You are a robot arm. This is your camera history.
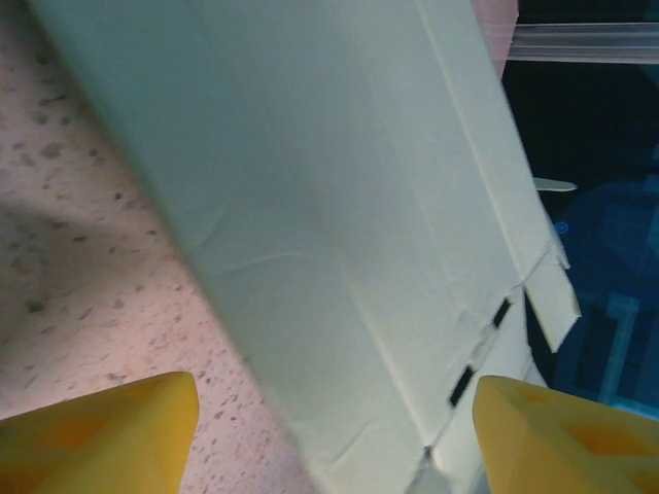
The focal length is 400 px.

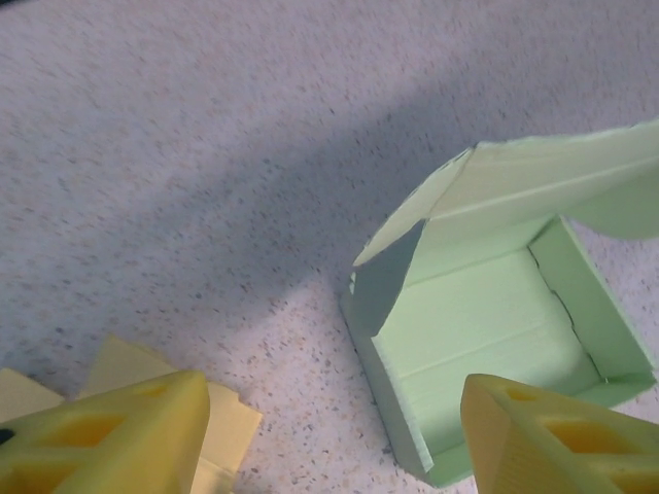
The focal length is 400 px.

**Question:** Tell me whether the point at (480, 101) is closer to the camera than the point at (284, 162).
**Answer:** No

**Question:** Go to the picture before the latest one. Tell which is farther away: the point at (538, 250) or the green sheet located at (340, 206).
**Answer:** The point at (538, 250)

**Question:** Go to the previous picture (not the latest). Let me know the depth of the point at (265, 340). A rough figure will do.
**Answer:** 0.10 m

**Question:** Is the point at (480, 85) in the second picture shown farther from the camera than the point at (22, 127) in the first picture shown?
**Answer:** Yes

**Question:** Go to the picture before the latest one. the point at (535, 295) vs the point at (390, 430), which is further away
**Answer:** The point at (535, 295)

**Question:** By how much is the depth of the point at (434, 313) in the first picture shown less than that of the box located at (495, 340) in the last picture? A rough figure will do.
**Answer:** 0.12 m

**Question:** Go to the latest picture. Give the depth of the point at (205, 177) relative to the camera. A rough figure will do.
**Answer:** 0.28 m

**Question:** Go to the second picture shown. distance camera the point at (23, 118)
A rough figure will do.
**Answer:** 0.29 m

